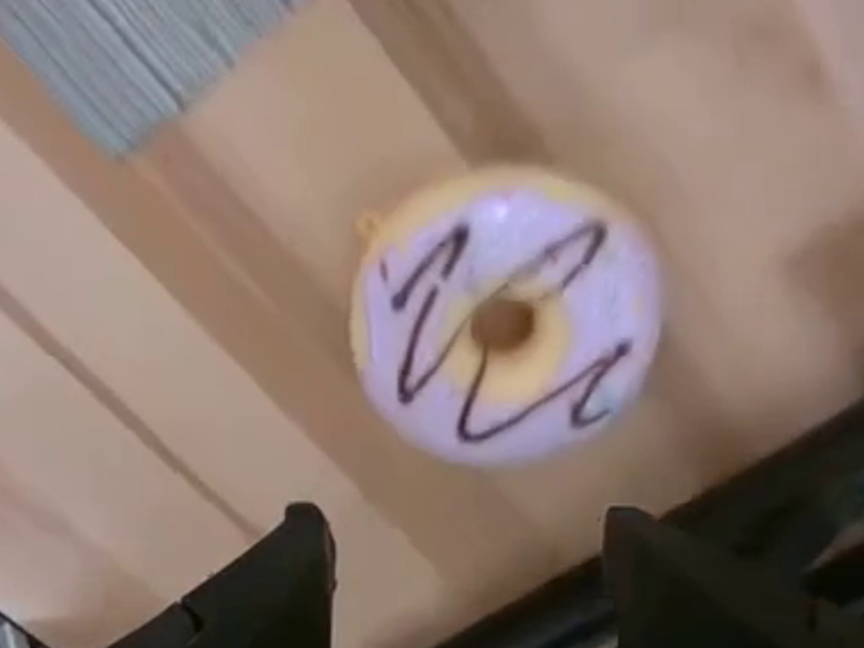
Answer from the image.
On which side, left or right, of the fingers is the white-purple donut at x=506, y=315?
right
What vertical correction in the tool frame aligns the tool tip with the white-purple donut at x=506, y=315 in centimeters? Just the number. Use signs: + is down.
-0.6
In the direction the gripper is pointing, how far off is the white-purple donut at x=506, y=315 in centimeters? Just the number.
10.7
